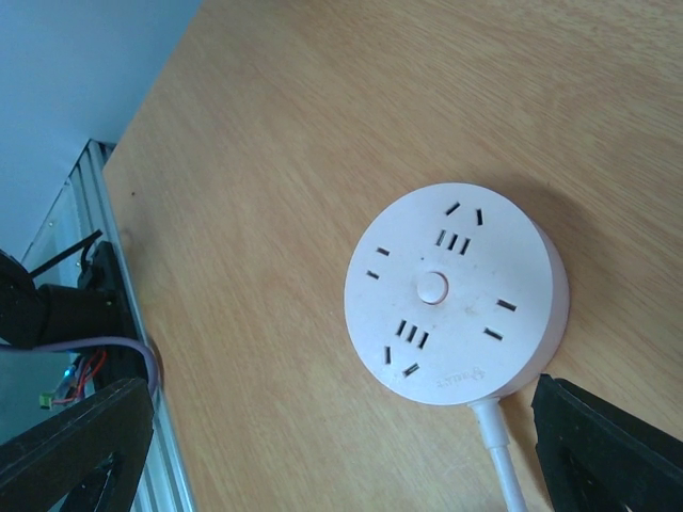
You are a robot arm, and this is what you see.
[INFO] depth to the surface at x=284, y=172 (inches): 13
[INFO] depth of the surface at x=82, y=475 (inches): 3
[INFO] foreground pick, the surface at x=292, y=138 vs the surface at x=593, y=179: surface at x=593, y=179
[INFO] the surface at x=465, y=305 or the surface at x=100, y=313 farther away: surface at x=100, y=313
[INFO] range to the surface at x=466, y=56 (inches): 9
